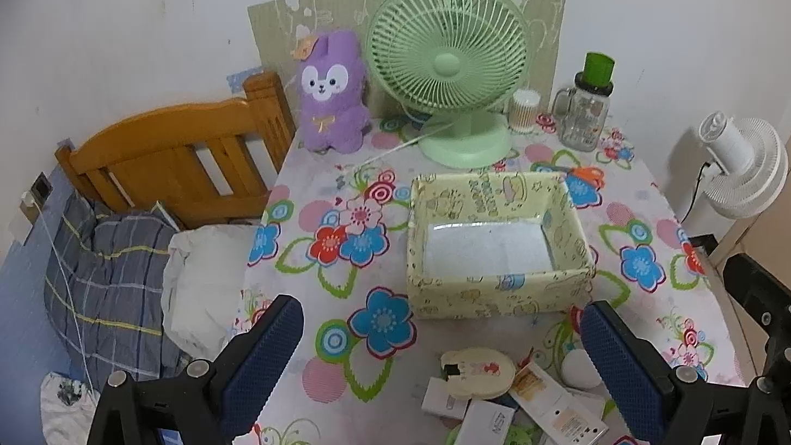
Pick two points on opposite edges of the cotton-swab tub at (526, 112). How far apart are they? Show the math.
True size ≈ 9.0 cm
Opposite edges: (519, 133), (526, 88)
Apparent size = √((526 - 519)² + (133 - 88)²) = 46 px
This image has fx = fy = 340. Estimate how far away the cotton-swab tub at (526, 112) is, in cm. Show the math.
Distance from the camera = focal length · true size / apparent size = 340 · 9.0 / 46 = 66.5 cm
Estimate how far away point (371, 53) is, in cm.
41.6
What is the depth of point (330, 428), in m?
0.298
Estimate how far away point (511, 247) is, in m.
0.454
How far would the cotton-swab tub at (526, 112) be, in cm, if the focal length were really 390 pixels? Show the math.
Distance from the camera = focal length · true size / apparent size = 390 · 9.0 / 46 = 76.3 cm
